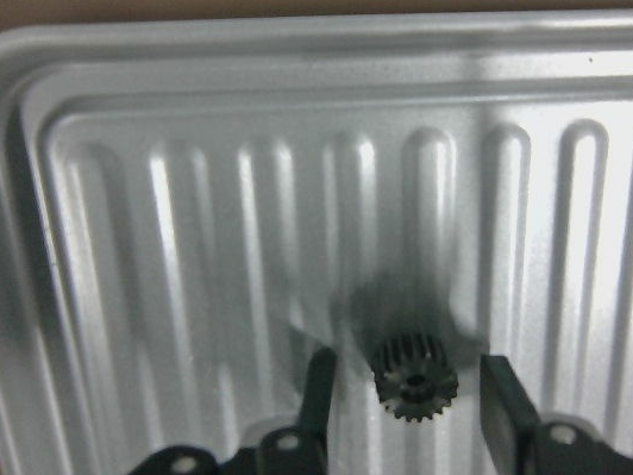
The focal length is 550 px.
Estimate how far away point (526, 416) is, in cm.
11.8
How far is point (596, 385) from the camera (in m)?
0.16
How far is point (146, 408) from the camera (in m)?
0.15
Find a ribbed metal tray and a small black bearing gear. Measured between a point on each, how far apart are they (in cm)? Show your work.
Ribbed metal tray: pixel (223, 201), depth ~ 13.8 cm
Small black bearing gear: pixel (415, 377), depth ~ 14.6 cm
Gap across the image ~ 6.7 cm
Depth gap = 14.6 - 13.8 = 0.8 cm
Straight-line distance = sqrt(gap across the image**2 + depth gap**2) = sqrt(6.7**2 + 0.8**2) = 6.7 cm
